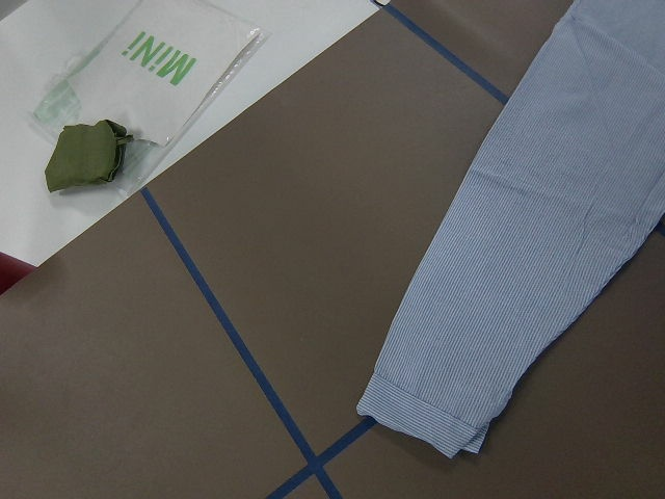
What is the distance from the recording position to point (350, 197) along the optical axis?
1.807 ft

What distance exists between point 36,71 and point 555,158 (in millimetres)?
914

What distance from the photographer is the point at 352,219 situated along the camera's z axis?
540 mm

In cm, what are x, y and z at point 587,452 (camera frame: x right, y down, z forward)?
(21.9, 17.2, 41.4)

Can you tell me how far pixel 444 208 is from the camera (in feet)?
1.708

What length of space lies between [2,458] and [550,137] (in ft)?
2.284

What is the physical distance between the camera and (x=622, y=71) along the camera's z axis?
529mm

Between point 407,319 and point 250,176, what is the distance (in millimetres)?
260

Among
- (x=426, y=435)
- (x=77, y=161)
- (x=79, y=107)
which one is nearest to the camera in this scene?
(x=426, y=435)

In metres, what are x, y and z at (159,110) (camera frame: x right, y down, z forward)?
(-0.286, -0.234, 0.797)

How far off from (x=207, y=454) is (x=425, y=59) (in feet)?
1.683

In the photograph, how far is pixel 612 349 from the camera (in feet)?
1.437

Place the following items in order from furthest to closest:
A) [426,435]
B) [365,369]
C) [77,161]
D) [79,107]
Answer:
[79,107]
[77,161]
[365,369]
[426,435]

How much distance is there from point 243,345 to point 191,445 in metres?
0.111

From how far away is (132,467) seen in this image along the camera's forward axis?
49.6 centimetres

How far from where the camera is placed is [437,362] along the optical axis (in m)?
0.460

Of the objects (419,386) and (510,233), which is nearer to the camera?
(419,386)

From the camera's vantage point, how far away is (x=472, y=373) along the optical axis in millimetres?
451

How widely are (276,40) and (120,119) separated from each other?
294 mm

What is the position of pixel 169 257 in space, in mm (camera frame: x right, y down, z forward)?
(-194, 6, 575)

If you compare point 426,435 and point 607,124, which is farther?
point 607,124

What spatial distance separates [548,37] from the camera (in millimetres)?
567
